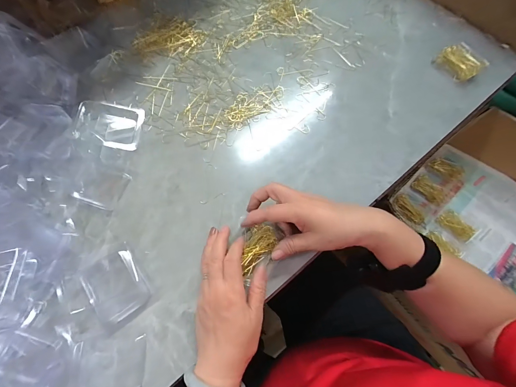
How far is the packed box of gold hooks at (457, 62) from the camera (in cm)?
43.7
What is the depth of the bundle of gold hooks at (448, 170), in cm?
61.7
